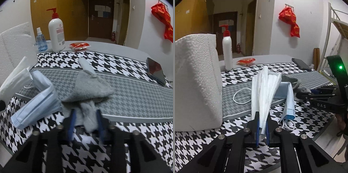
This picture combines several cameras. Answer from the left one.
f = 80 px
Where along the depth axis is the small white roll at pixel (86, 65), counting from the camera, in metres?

0.209 metres from the camera.

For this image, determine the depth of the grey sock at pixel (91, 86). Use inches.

It's about 5.4 inches away.

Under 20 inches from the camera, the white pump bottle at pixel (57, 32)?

yes

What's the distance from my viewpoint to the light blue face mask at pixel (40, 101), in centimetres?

Somewhere near 9.7 centimetres.

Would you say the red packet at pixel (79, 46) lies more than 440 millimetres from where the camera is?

no

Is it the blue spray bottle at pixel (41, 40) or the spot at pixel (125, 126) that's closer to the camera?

The spot at pixel (125, 126), by the look of it.

